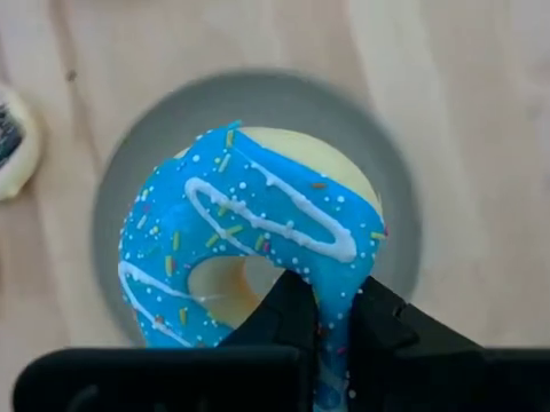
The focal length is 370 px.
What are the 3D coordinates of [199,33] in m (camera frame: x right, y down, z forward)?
(-0.050, -0.115, 0.249)

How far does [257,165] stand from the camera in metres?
0.087

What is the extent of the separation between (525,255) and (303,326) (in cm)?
22.6

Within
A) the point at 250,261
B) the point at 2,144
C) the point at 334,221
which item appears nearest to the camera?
the point at 334,221

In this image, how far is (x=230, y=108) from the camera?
239 mm

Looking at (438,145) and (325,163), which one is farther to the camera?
(438,145)

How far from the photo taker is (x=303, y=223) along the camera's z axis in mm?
85

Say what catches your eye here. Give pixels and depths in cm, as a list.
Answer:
- blue sprinkled donut [249,239]: 9.0 cm

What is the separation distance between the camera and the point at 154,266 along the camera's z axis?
0.100 m

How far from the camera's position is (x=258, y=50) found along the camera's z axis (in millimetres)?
246

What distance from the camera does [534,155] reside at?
232mm

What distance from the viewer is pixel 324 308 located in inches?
3.28

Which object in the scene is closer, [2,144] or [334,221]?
[334,221]

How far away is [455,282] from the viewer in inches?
9.12

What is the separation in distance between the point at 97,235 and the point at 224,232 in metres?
0.168

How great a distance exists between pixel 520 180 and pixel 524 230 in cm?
3.2

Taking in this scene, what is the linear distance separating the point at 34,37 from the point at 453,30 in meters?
0.282

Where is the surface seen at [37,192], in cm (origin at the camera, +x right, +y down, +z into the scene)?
(-15.9, -0.9, 25.1)
